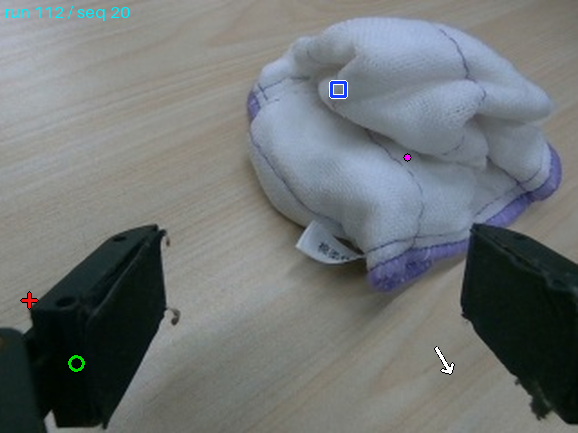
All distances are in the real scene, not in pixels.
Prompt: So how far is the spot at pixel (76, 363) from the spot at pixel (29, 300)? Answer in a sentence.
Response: The distance separating the spot at pixel (76, 363) and the spot at pixel (29, 300) is roughly 0.079 metres.

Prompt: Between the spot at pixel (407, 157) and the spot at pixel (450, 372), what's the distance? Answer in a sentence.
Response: Measured in 3D, the distance from the spot at pixel (407, 157) to the spot at pixel (450, 372) is 0.076 metres.

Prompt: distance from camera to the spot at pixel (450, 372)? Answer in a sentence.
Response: In camera coordinates, the spot at pixel (450, 372) has a depth of 0.133 metres.

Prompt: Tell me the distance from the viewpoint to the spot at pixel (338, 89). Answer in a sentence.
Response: The spot at pixel (338, 89) sits 0.131 metres from the camera.

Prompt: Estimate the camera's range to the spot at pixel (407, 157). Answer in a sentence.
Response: The spot at pixel (407, 157) is at a depth of 0.143 metres.

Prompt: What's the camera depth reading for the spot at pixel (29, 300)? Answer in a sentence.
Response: The spot at pixel (29, 300) appears at a camera distance of 0.123 metres.

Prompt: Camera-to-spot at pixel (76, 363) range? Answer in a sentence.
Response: The distance between the camera and the spot at pixel (76, 363) comes out to 0.061 metres.

